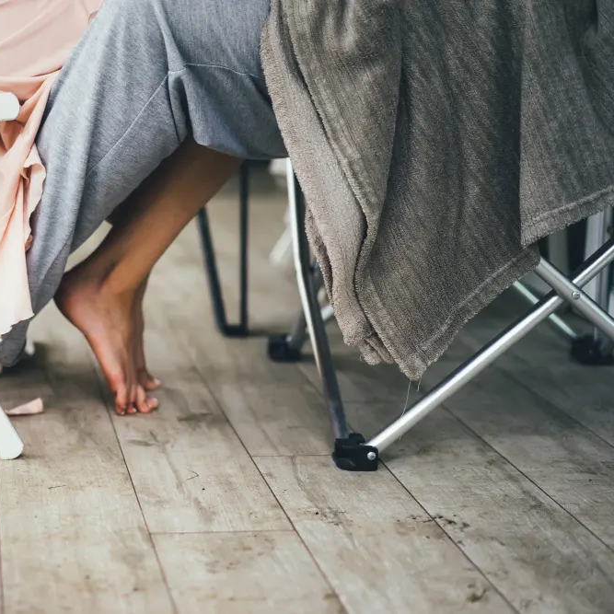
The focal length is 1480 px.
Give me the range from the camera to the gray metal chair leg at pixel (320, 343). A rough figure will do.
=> Somewhere near 179 cm.
